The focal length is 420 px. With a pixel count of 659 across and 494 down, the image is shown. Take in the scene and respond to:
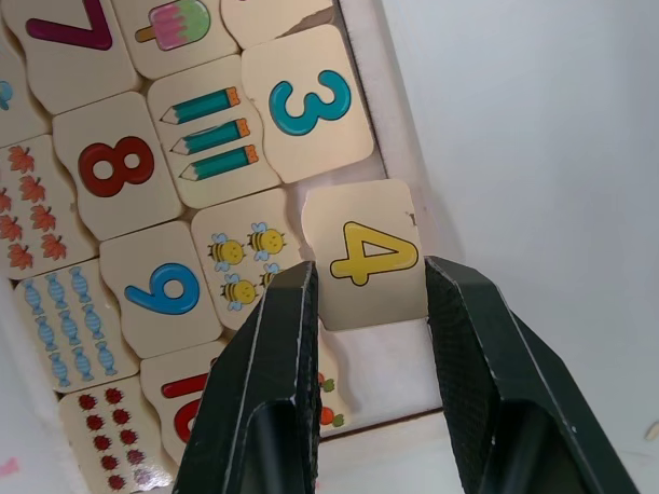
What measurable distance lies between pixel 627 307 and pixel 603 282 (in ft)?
0.036

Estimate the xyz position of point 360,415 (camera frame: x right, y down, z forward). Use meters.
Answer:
(0.009, 0.051, 0.125)

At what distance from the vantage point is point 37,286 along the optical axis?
4.67 inches

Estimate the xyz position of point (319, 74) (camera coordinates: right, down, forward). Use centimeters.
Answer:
(-0.3, -4.5, 10.8)

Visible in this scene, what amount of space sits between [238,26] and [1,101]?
6.8 centimetres

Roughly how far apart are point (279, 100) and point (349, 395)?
0.086 metres

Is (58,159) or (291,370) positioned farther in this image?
(58,159)

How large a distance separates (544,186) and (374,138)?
0.159 feet

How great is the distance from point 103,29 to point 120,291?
7.0 cm

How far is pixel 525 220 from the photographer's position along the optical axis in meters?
0.115

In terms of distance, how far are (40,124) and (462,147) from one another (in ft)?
0.376

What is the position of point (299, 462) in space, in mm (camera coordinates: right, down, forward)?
(-5, 34, 66)

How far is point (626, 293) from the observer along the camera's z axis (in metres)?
0.118

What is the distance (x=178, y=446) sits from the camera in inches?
4.97

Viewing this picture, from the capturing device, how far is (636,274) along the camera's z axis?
0.385 ft

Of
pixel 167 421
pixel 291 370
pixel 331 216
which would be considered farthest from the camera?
pixel 167 421

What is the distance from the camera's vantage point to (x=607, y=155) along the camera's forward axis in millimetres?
112

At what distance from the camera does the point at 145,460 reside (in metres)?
0.128

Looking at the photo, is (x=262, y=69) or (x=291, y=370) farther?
(x=262, y=69)

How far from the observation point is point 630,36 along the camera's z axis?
0.107 meters

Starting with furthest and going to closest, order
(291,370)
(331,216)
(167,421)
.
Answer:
1. (167,421)
2. (331,216)
3. (291,370)

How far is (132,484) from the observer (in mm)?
130
